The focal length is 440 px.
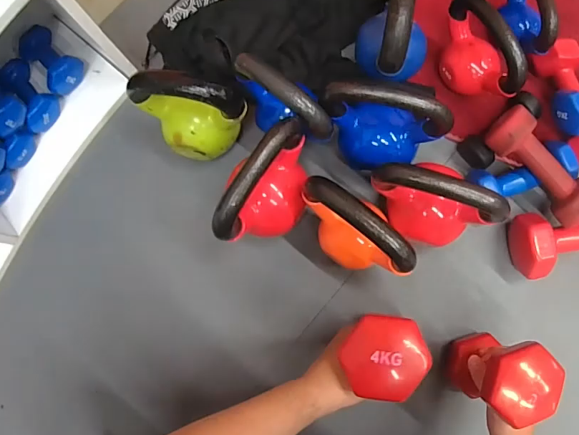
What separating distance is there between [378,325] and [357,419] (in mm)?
251

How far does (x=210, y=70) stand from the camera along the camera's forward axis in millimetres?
622

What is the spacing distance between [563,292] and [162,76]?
0.66 m

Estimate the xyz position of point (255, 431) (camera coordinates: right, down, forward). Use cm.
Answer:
(-3.6, 18.6, 35.7)

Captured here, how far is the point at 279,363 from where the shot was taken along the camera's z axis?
0.61 m

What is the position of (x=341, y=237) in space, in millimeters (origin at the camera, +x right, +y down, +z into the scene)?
(66, 25, 553)

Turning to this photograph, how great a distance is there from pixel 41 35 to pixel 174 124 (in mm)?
439

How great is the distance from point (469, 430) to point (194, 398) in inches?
16.50

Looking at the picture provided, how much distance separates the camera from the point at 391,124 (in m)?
0.56

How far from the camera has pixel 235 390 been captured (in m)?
0.61

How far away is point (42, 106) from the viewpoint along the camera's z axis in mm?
666

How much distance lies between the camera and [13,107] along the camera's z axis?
0.61m

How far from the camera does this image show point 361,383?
40.2cm

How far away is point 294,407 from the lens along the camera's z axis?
393 mm

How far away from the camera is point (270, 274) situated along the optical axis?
620 mm

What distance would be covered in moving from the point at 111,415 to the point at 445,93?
73.2cm

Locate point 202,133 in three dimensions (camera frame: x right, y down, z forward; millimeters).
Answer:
(-121, -115, 587)
